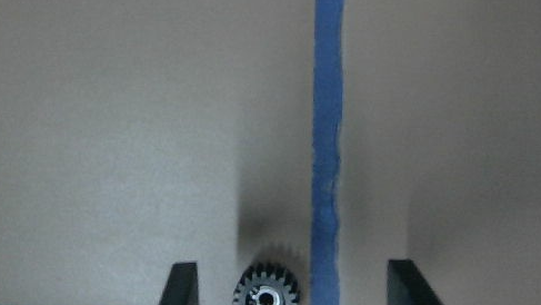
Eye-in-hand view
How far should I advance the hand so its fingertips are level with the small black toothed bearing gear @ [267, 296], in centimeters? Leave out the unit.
1.3
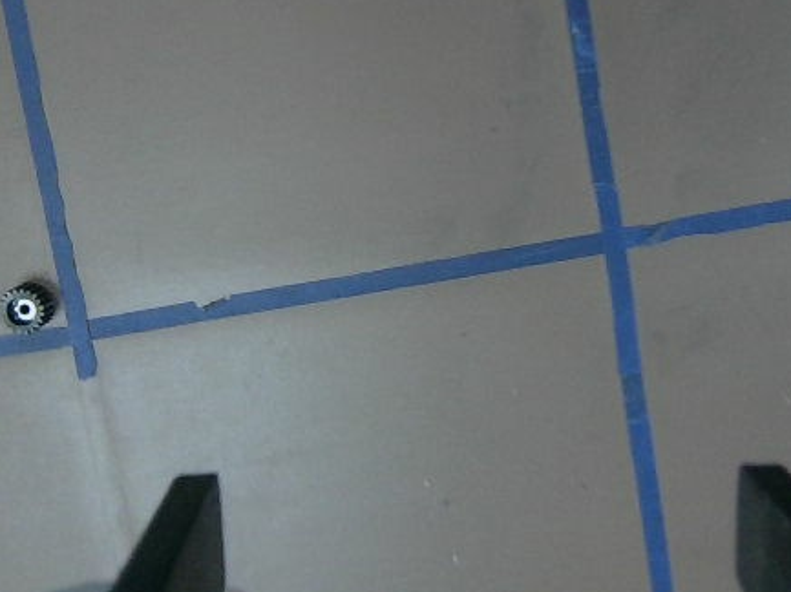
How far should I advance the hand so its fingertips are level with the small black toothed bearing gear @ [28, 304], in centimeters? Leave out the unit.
22.0
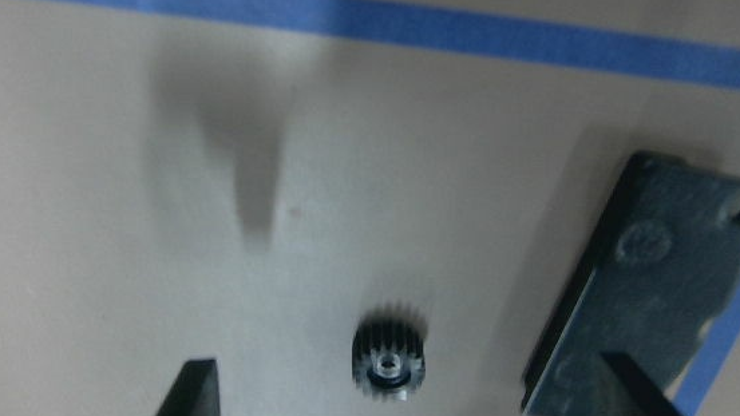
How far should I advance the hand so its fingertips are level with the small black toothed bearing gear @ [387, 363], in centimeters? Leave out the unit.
2.3
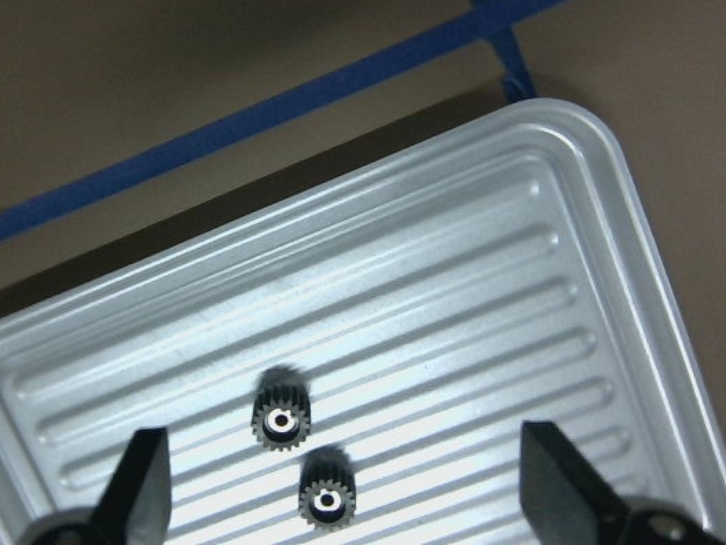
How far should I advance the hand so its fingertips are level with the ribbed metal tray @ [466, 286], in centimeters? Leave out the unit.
7.5
